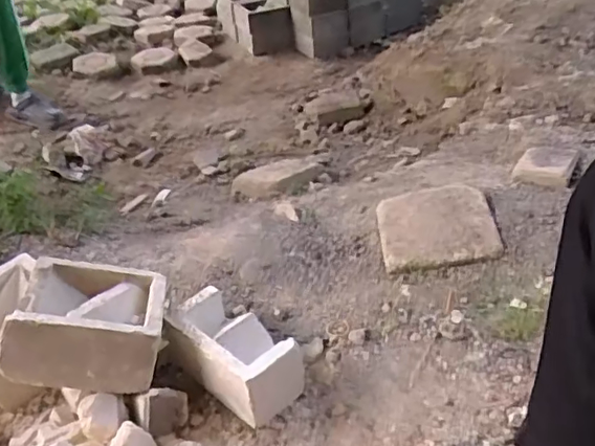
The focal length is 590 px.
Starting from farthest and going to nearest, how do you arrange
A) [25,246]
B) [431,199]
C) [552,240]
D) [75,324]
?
[25,246], [431,199], [552,240], [75,324]

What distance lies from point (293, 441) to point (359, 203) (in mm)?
569

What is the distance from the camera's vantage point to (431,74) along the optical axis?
180.9cm

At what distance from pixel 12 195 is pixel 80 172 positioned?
635 mm

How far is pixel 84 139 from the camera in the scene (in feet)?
6.912

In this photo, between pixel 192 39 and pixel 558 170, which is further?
pixel 192 39

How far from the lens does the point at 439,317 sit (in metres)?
0.945

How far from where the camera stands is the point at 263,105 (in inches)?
91.03

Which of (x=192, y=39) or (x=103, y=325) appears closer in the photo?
(x=103, y=325)

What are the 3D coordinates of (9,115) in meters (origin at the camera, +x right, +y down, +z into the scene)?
(-1.099, -0.411, 2.284)

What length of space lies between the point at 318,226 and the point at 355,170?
568 millimetres

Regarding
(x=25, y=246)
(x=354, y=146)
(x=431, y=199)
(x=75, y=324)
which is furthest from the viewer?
(x=354, y=146)

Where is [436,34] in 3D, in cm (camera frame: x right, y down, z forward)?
(44.9, -61.1, 190.7)

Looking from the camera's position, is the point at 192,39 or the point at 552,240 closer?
the point at 552,240

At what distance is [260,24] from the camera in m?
2.522

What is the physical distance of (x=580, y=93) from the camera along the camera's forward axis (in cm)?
152.7

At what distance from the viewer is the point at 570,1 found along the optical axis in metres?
1.940

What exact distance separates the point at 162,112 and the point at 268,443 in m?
1.714

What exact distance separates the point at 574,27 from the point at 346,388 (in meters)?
1.474

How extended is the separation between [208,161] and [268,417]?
1.237 metres

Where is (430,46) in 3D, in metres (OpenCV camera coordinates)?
(0.410, -0.547, 1.828)

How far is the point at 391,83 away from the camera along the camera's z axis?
2.009 meters

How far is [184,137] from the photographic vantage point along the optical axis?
217.5 centimetres
